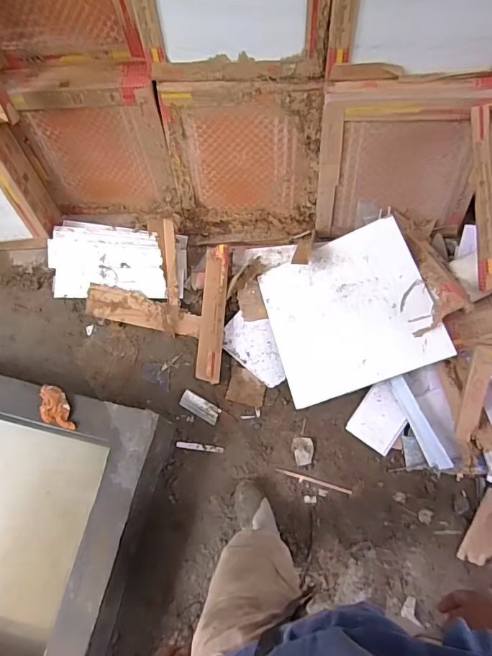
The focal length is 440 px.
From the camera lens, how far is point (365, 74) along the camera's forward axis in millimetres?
1306

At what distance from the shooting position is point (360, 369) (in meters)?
1.406

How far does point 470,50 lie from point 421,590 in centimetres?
159.9

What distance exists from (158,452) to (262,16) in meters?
1.321

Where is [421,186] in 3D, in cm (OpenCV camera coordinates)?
(62.0, -49.8, 155.9)

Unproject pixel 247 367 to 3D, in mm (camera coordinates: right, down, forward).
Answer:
(6, 141, 1586)

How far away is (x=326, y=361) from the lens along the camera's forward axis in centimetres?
147.8

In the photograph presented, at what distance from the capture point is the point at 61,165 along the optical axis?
5.618 ft

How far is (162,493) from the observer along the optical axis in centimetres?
146.0

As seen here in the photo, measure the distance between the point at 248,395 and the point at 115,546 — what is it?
617 mm

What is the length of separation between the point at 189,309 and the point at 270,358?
0.376 m

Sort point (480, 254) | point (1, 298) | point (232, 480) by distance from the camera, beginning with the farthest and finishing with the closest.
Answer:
1. point (1, 298)
2. point (232, 480)
3. point (480, 254)

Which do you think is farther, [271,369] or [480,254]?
[271,369]

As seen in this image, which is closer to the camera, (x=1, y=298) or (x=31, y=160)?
(x=31, y=160)

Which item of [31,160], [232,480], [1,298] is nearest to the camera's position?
[232,480]

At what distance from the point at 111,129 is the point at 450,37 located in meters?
1.107

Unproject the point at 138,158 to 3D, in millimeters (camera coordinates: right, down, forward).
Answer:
(-401, -632, 1648)

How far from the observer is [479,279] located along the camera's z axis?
1.341 m

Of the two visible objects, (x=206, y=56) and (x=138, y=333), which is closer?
(x=206, y=56)

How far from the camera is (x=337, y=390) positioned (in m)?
1.441

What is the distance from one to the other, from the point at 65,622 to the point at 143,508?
35.6 cm

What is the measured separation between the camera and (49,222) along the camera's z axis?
178.1 centimetres

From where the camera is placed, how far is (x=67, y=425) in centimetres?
137.1
